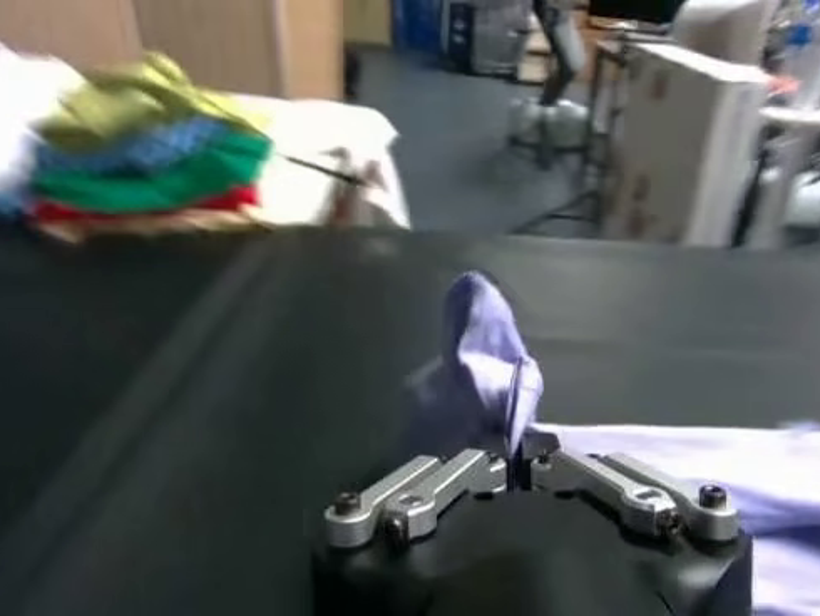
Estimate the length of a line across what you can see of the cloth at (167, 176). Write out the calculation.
Physical span ~ 24.9 cm
Edge pixels: (57, 201), (268, 154)
Apparent span = sqrt((268 - 57)**2 + (201 - 154)**2) = 216 px
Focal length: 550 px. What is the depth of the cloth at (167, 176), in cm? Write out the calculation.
Distance from the camera = focal length * physical span / apparent span = 550 * 24.9 / 216 = 63.4 cm
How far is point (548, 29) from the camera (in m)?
3.267
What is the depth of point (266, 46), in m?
1.858
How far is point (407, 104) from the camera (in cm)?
454.5
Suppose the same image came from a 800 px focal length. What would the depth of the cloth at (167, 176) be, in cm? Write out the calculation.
Distance from the camera = focal length * physical span / apparent span = 800 * 24.9 / 216 = 92.2 cm
